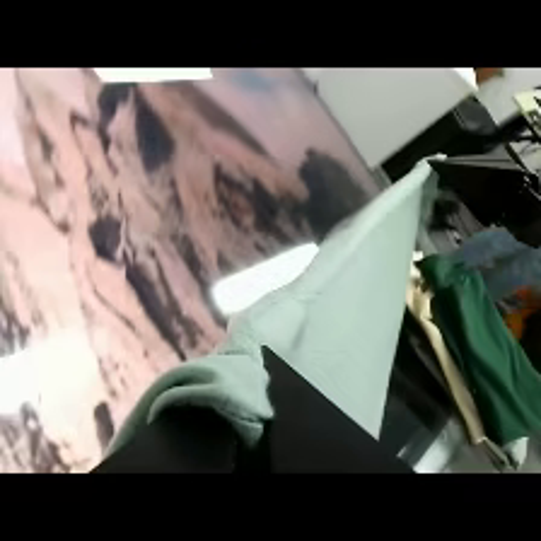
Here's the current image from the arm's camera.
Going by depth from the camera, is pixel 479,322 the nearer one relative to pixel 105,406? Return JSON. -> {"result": false}
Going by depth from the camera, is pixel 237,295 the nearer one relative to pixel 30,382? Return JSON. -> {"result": false}
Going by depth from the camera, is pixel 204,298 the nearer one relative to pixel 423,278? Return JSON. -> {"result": true}
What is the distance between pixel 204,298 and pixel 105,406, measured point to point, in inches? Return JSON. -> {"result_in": 8.6}
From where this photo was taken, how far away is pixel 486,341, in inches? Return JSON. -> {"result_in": 38.9}
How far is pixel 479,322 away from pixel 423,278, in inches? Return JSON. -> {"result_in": 4.7}
